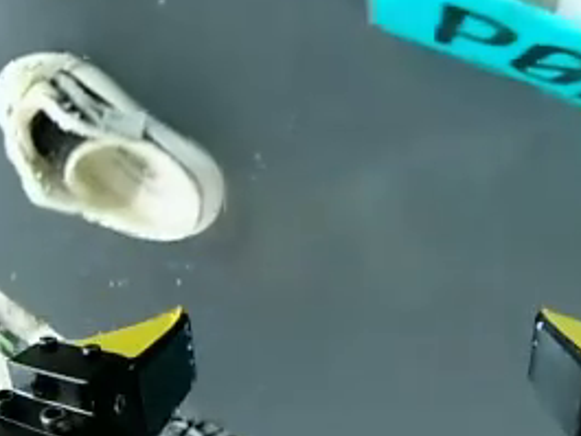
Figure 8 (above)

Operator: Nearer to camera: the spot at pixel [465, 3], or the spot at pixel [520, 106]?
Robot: Between the spot at pixel [520, 106] and the spot at pixel [465, 3], the nearer to the camera turns out to be the spot at pixel [465, 3].
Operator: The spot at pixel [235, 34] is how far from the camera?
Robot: The range from the camera to the spot at pixel [235, 34] is 37.2 cm.
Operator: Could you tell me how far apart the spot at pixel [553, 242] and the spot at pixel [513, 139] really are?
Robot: In the real scene, the spot at pixel [553, 242] and the spot at pixel [513, 139] are separated by 9.5 cm, point to point.
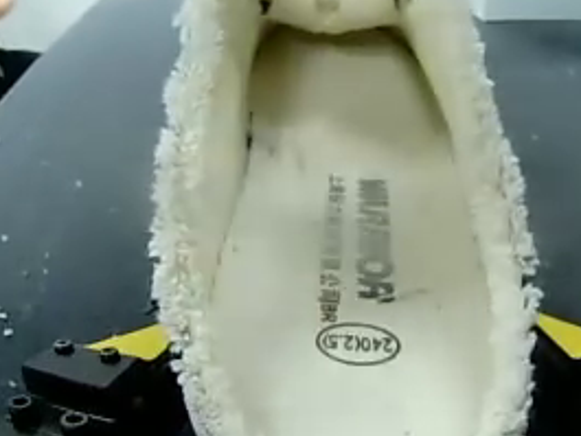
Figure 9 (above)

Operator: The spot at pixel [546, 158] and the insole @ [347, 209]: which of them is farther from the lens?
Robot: Checking the spot at pixel [546, 158] against the insole @ [347, 209], the farther from the camera turns out to be the spot at pixel [546, 158].
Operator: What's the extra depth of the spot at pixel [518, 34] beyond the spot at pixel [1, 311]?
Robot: The spot at pixel [518, 34] is more remote from the camera than the spot at pixel [1, 311] by 15.0 cm.
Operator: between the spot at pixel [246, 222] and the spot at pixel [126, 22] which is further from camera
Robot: Given the spot at pixel [246, 222] and the spot at pixel [126, 22], the farther one from the lens is the spot at pixel [126, 22].
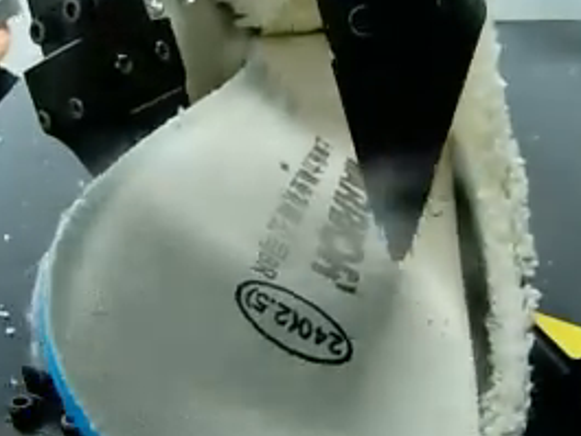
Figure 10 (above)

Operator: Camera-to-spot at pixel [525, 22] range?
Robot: Along the camera's viewing axis, the spot at pixel [525, 22] is 31.3 cm out.
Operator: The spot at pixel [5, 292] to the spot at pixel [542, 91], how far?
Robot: The straight-line distance between the spot at pixel [5, 292] and the spot at pixel [542, 91] is 27.8 cm.
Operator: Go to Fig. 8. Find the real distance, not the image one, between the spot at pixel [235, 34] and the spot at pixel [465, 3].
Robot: distance from the spot at pixel [235, 34] to the spot at pixel [465, 3] is roughly 21.8 cm
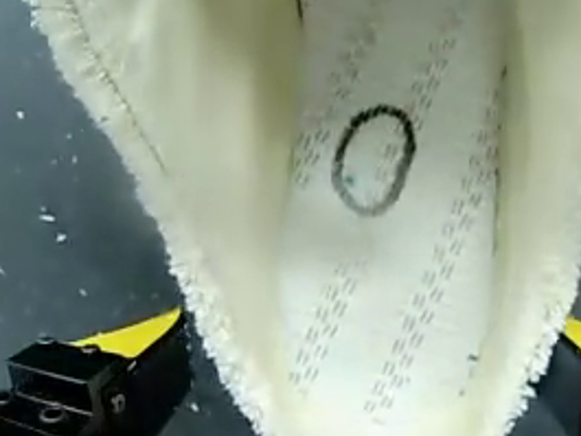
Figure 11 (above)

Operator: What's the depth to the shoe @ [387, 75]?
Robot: From the lens, the shoe @ [387, 75] is about 13.4 cm away.
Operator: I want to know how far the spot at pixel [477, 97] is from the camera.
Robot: The scene depth at the spot at pixel [477, 97] is 12.9 cm.
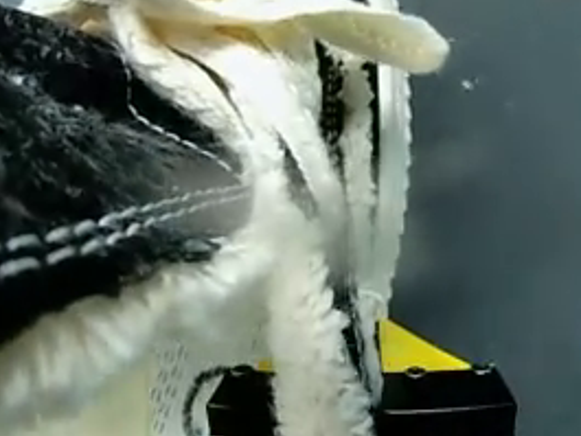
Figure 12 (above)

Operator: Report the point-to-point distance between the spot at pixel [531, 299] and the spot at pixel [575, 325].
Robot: The actual distance between the spot at pixel [531, 299] and the spot at pixel [575, 325] is close to 3.0 cm.
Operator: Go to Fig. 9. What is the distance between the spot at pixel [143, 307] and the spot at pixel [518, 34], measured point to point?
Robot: Going straight from the spot at pixel [143, 307] to the spot at pixel [518, 34] covers 30.9 cm.
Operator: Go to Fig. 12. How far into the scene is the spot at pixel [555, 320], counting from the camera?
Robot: The scene depth at the spot at pixel [555, 320] is 19.5 cm.
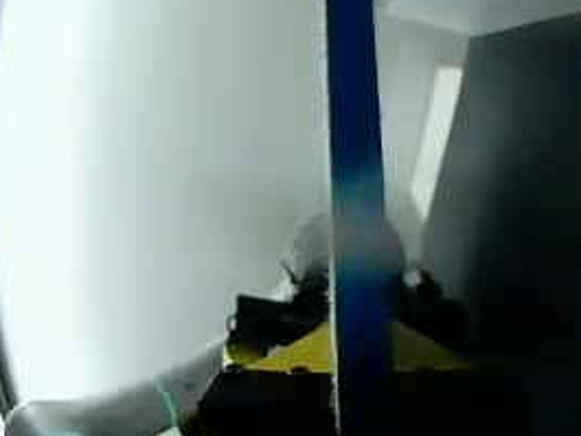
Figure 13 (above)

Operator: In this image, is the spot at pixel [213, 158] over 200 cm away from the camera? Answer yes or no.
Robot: no
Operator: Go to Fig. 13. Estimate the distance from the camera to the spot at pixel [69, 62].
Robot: In camera coordinates, the spot at pixel [69, 62] has a depth of 160.6 cm.
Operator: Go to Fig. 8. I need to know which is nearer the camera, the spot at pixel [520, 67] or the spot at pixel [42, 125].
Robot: Out of the spot at pixel [520, 67] and the spot at pixel [42, 125], closest to the camera is the spot at pixel [520, 67].
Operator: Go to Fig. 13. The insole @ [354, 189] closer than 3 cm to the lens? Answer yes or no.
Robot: no
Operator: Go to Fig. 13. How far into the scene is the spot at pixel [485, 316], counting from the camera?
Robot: The distance from the camera to the spot at pixel [485, 316] is 42.4 cm.
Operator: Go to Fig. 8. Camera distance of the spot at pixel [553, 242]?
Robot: Along the camera's viewing axis, the spot at pixel [553, 242] is 34.4 cm out.
